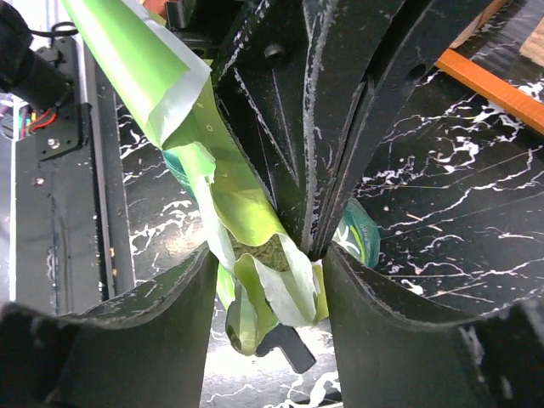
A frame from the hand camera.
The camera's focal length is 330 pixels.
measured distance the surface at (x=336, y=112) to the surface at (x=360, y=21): 2.6 cm
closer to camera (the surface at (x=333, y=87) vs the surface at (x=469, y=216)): The surface at (x=333, y=87)
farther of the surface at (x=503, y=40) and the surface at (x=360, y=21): The surface at (x=503, y=40)
